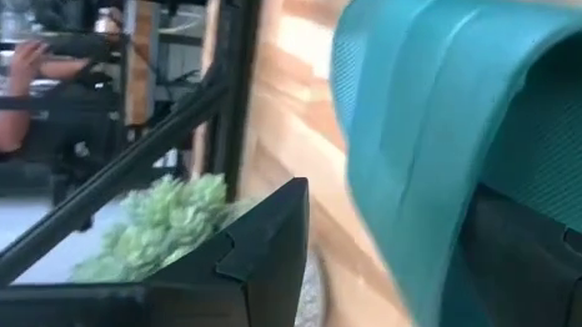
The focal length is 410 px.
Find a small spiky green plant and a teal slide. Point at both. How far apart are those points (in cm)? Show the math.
Small spiky green plant: at (181, 210), depth: about 21.3 cm
Teal slide: at (520, 79), depth: about 8.5 cm
Gap across the image: about 13.7 cm
Depth gap = 21.3 - 8.5 = 12.8 cm
Total distance = sqrt(gap across the image^2 + depth gap^2) = sqrt(13.7^2 + 12.8^2) = 18.7 cm
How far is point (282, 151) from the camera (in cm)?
33.2
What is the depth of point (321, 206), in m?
0.279
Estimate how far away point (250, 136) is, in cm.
39.5
